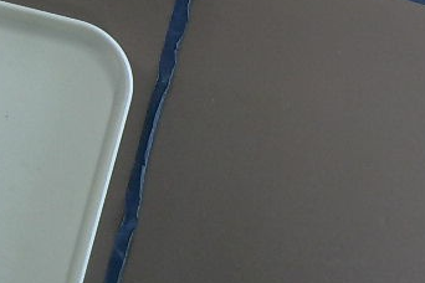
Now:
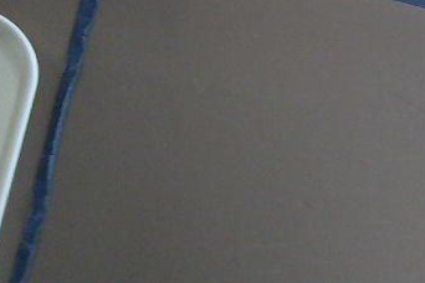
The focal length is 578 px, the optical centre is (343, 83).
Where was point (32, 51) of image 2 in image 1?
[128, 62]
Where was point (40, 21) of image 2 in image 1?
[134, 34]
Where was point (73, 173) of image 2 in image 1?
[162, 183]
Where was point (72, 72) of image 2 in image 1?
[163, 85]
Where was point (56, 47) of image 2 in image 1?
[149, 60]
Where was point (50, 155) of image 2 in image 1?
[140, 166]
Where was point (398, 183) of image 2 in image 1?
out of view
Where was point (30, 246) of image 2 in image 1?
[119, 254]
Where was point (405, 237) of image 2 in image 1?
out of view
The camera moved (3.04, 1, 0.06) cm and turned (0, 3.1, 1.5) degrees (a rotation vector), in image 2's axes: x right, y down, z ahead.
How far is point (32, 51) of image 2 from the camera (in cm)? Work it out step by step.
In image 1: (128, 62)
Lens distortion: small
Without the rotation = (128, 62) rotated by (0, -3.1, -1.5) degrees = (91, 68)
Parallax in x = 91 - 32 = 59 px
Pixels from centre = 91 - 343 = -252 px
Depth = (focal length · move right - pixels from centre · move ahead) / parallax = (578 · 3.04 - (-252) · 0.06) / 59 = (1757.12 - (-15.12)) / 59 = 1772.24 / 59 = 30.0 cm
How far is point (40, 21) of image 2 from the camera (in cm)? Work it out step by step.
In image 1: (134, 34)
Lens distortion: small
Without the rotation = (134, 34) rotated by (0, -3.1, -1.5) degrees = (97, 39)
Parallax in x = 97 - 40 = 57 px
Pixels from centre = 97 - 343 = -246 px
Depth = (focal length · move right - pixels from centre · move ahead) / parallax = (578 · 3.04 - (-246) · 0.06) / 57 = (1757.12 - (-14.76)) / 57 = 1771.88 / 57 = 31.1 cm
